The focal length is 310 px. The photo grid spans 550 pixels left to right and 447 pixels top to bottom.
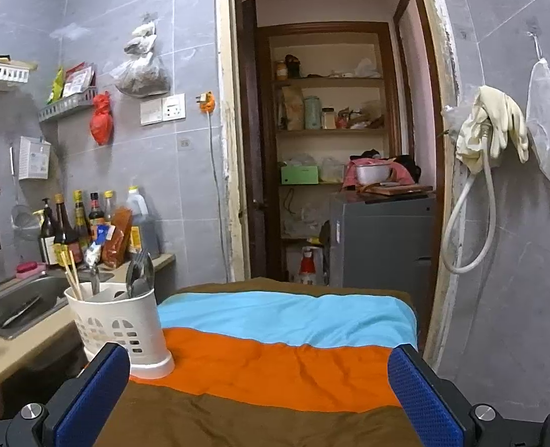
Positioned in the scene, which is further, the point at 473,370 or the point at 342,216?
the point at 342,216

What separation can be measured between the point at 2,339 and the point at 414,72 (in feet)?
7.11

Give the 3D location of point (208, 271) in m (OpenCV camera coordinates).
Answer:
(-0.228, 0.165, 1.042)

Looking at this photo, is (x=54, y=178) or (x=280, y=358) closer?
(x=280, y=358)

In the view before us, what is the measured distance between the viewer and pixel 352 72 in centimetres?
203.2

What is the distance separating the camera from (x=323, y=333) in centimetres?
50.4

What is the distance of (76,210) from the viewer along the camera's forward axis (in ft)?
3.18

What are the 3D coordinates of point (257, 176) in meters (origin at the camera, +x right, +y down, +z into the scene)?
(-0.094, -0.256, 1.654)

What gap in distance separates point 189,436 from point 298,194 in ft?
6.53

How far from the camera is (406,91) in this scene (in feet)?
5.90

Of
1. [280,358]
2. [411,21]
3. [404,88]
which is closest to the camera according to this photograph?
[280,358]

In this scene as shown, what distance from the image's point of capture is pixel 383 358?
16.91 inches

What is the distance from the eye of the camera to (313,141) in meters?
2.22

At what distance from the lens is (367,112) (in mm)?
2093

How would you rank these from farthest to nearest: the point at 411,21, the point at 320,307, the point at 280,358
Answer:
the point at 411,21 → the point at 320,307 → the point at 280,358

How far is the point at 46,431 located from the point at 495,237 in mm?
1034

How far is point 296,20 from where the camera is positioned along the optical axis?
1.94 meters

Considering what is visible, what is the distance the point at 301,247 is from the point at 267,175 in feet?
1.97

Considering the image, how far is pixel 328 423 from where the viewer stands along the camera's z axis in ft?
0.98

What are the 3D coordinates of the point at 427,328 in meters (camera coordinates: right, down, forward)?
(0.583, 0.379, 1.014)

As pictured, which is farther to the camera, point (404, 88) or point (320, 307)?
point (404, 88)

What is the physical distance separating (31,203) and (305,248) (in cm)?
165.7

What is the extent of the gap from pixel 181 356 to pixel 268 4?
7.935ft
